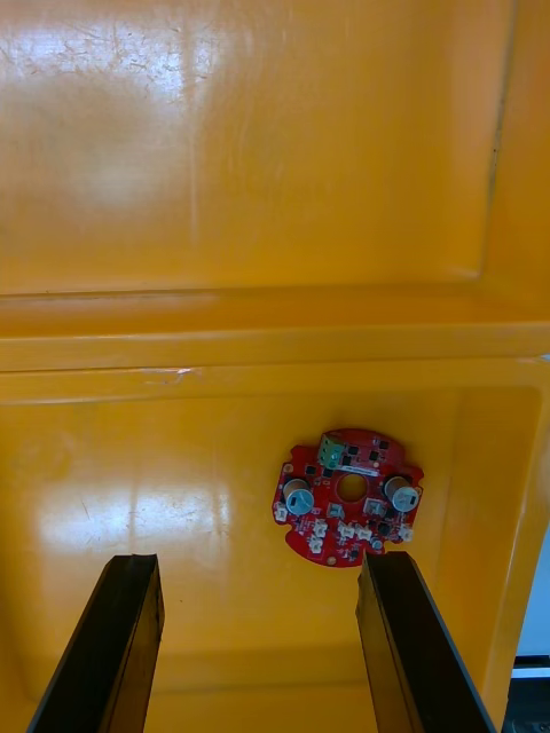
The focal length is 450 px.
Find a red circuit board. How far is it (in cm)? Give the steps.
Position in the image: (332, 530)
Edge pixels: (279, 481), (415, 513)
Size in pixels = sqrt((415 - 279)**2 + (513 - 481)**2) = 140 px
Real size ~ 8.8 cm
Distance = focal length * real size / size in pixels = 450 * 8.8 / 140 = 28.3 cm
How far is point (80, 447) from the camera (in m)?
0.268
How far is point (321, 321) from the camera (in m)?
0.192
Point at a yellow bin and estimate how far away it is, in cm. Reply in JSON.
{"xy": [189, 253], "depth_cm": 23.5}
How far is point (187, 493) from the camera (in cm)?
28.1
